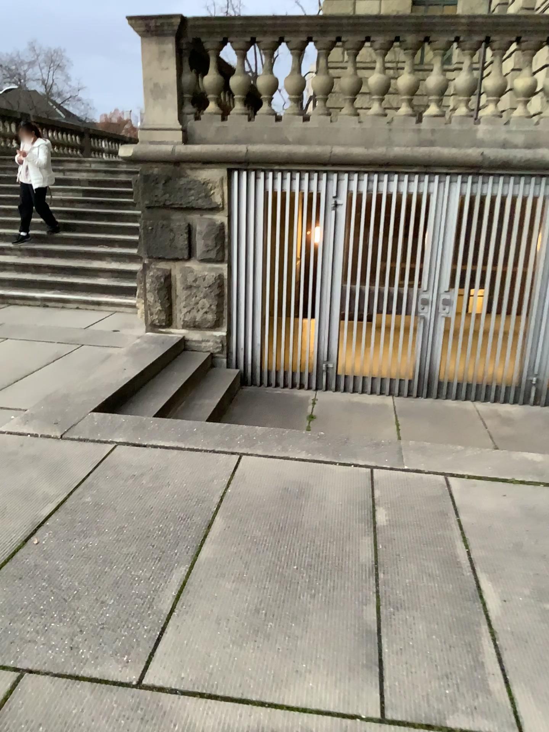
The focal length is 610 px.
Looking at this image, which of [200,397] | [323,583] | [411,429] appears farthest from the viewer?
[200,397]

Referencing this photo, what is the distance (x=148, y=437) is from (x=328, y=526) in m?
1.37

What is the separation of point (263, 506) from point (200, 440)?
2.77 feet

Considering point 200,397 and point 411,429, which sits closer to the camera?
point 411,429

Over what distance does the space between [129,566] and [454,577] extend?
4.29 ft

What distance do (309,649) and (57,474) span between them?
172 cm

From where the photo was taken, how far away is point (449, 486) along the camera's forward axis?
3.19 m

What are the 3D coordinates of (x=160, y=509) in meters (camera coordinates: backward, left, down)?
(-2.87, 0.54, 0.71)

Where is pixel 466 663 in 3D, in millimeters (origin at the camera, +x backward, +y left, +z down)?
(-1998, -634, 1005)

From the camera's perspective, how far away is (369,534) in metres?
2.73

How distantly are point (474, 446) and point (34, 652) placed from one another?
2.71m

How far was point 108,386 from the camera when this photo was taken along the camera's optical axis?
4555mm

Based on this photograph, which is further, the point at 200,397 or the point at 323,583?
the point at 200,397

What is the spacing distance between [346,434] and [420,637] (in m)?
1.81

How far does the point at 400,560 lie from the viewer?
2.55 metres

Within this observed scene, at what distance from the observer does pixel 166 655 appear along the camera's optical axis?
1.98 metres

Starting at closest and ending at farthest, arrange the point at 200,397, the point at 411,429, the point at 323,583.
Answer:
the point at 323,583, the point at 411,429, the point at 200,397

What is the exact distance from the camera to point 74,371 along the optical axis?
480cm

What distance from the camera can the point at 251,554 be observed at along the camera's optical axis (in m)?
2.55

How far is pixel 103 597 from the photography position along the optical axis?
2234 millimetres

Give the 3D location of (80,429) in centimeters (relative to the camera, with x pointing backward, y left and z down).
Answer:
(-375, 119, 44)

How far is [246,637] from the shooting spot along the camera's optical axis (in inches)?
81.7
